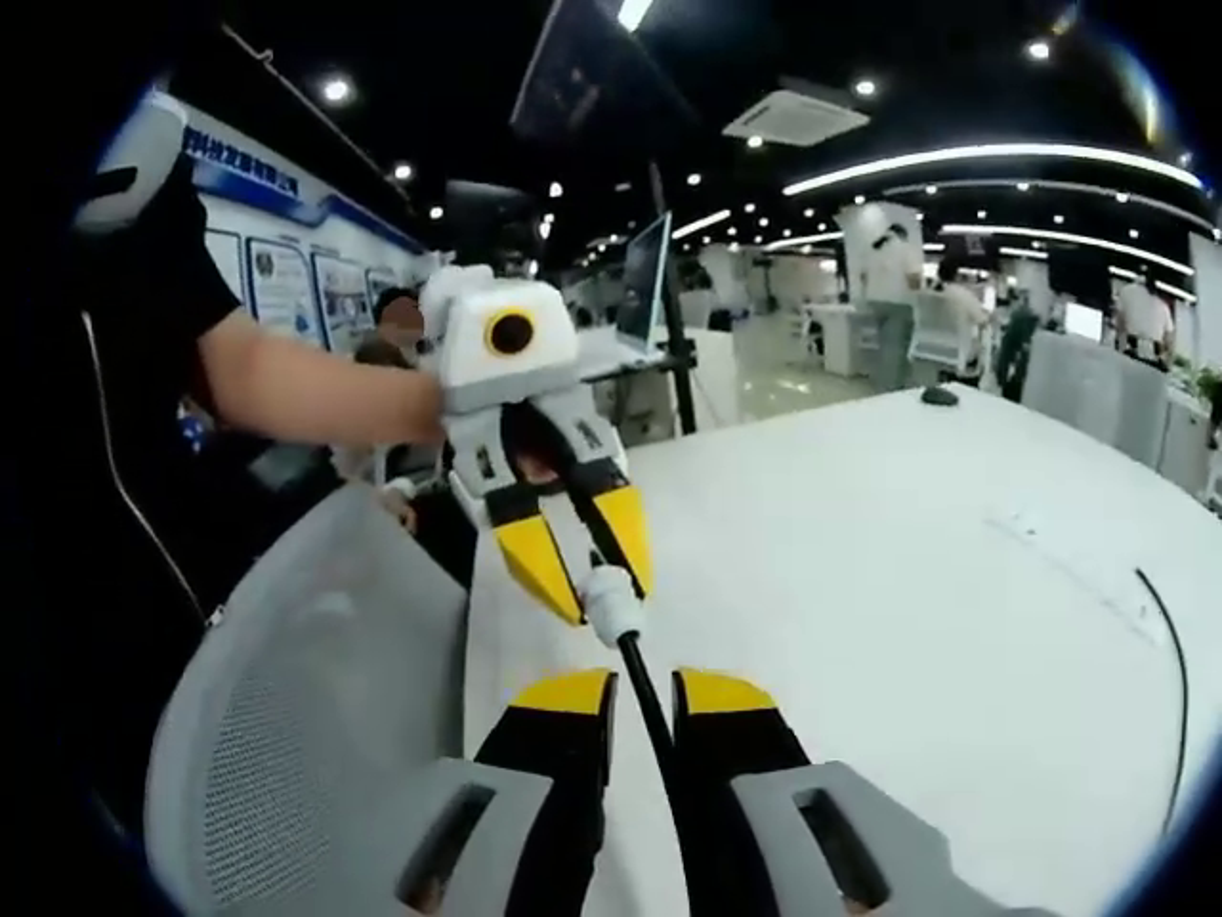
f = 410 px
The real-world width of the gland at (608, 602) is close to 21 millimetres.
